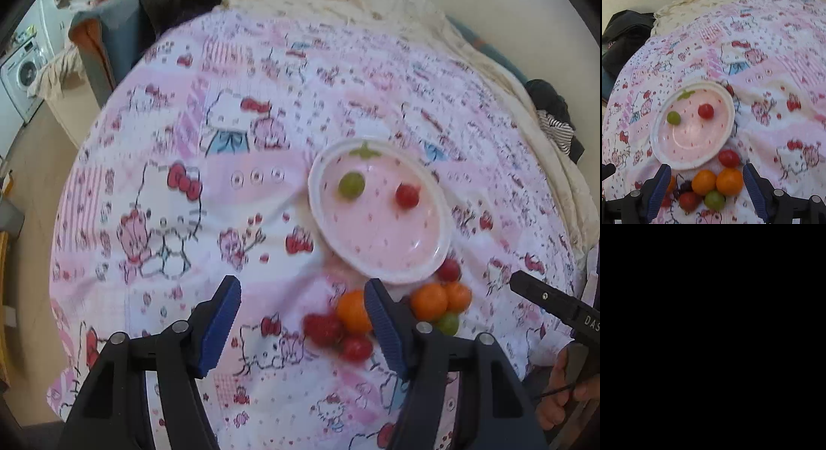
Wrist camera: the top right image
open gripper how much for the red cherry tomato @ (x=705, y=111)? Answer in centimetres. Around 3.3 cm, I'd say.
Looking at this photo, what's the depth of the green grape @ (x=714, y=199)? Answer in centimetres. Looks like 18.1 cm.
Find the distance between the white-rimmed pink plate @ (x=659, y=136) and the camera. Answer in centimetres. The camera is 30.9 cm from the white-rimmed pink plate @ (x=659, y=136).
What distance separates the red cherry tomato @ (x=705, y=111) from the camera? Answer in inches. 10.5 in or so.
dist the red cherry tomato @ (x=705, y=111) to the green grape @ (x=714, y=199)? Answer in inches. Somewhere around 6.5 in.
